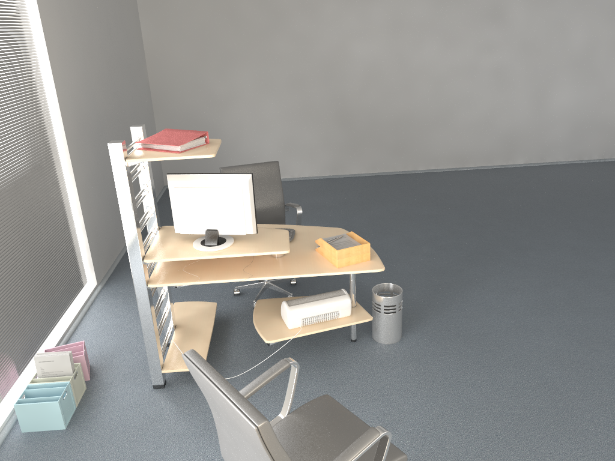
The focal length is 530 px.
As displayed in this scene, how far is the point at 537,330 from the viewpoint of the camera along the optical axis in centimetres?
376

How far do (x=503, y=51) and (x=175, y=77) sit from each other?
173 inches

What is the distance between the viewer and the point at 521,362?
3435mm

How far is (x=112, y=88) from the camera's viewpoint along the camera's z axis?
5.45 m

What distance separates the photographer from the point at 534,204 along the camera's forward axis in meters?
6.19

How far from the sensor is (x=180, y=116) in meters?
7.22

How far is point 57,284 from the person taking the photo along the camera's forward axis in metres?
4.04

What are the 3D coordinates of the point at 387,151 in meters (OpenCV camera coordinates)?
(1.13, -1.12, 7.57)

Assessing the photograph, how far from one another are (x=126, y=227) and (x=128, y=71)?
12.4 feet

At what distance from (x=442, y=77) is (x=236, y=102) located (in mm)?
2819

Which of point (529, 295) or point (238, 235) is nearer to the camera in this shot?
point (238, 235)

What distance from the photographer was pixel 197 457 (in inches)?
110

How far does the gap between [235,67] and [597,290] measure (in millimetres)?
5033

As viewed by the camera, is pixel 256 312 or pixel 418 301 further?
pixel 418 301

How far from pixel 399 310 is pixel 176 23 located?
4.99 metres

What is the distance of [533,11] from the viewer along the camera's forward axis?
700 cm

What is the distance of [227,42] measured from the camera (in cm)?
692

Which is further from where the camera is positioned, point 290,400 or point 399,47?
point 399,47

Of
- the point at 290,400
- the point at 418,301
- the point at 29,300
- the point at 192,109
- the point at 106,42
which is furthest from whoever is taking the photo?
the point at 192,109

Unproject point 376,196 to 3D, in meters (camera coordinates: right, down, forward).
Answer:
(0.88, -0.43, 6.75)

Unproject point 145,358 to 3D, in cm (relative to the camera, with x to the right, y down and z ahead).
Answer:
(-112, 88, 367)

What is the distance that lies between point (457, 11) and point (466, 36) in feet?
1.12

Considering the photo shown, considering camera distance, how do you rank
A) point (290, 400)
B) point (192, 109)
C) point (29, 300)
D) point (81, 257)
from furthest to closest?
point (192, 109)
point (81, 257)
point (29, 300)
point (290, 400)
